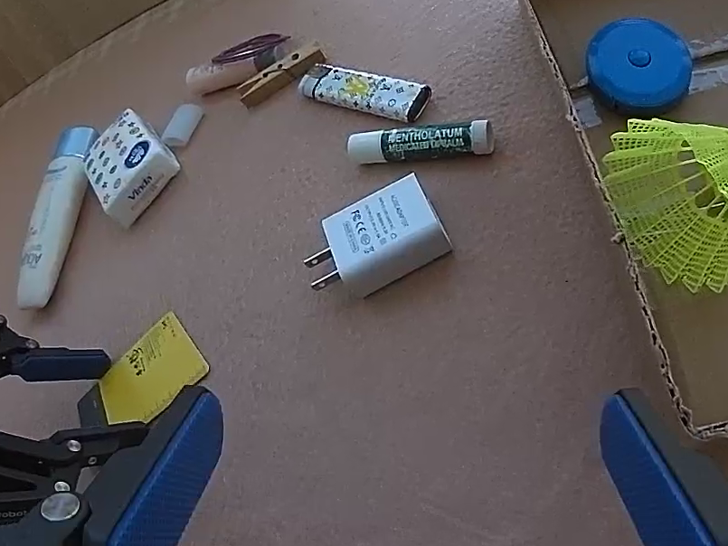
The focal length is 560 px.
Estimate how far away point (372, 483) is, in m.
0.21
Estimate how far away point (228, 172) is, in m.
0.32
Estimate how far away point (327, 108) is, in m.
0.31
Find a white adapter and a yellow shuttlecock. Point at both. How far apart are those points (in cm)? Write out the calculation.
White adapter: pixel (383, 238), depth ≈ 22.9 cm
Yellow shuttlecock: pixel (679, 205), depth ≈ 17.9 cm
Offset across the image ≈ 10.5 cm
Depth offset = 22.9 − 17.9 = 5.0 cm
Total distance = √(offset across the image² + depth offset²) = √(10.5² + 5.0²) = 11.6 cm
